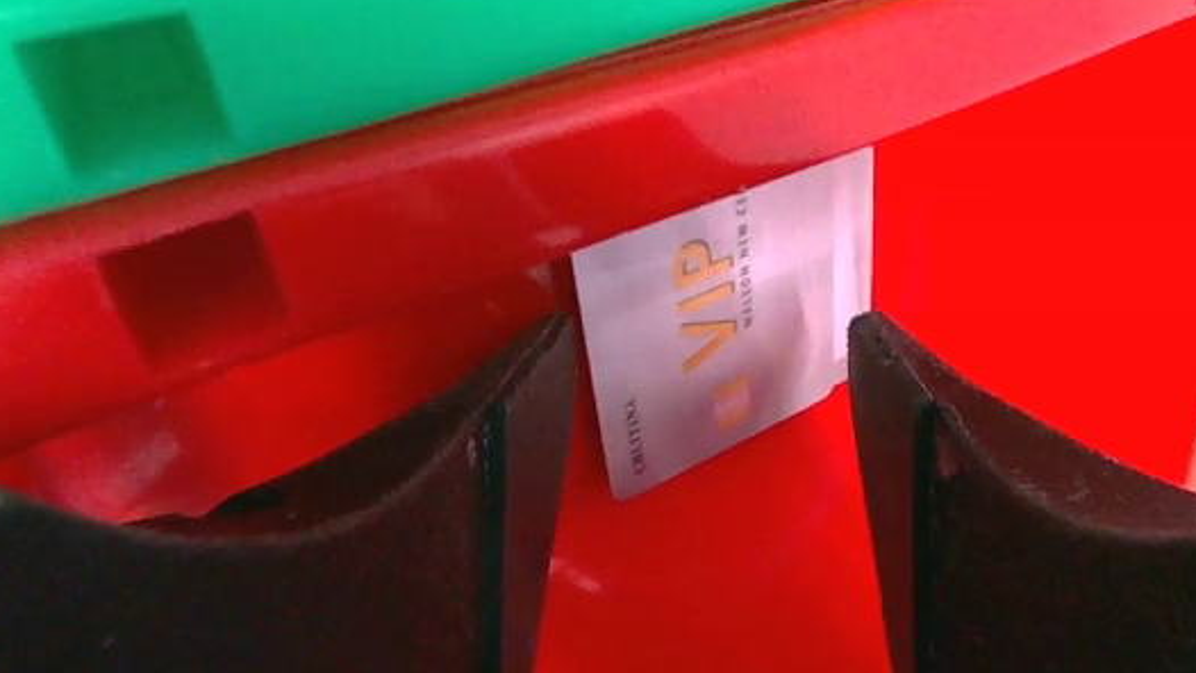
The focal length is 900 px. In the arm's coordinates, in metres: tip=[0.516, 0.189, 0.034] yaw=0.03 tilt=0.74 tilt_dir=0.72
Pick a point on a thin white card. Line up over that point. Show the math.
Thin white card: pixel (717, 310)
Spot straight below the gripper: (683, 308)
Gap right in the picture ~ 0.007 m
Gap up in the picture ~ -0.003 m
Picture right, in the arm's axes = (cos(yaw), sin(yaw)) = (cos(0.03), sin(0.03)) = (1.000, 0.030)
Picture up, in the arm's axes = (-sin(yaw), cos(yaw)) = (-0.030, 1.000)
Move = gap right * picture right + gap up * picture up = 0.007 * (1.000, 0.030) + (-0.003) * (-0.030, 1.000) = (0.007, -0.003) m
Target = tip + move = (0.516, 0.189) + (0.007, -0.003) = (0.523, 0.186) m
Distance to move = sqrt(0.007**2 + (-0.003)**2) = 0.008 m
Lined up before the move (within 0.02 m)? 0.008 < 0.02, so yes
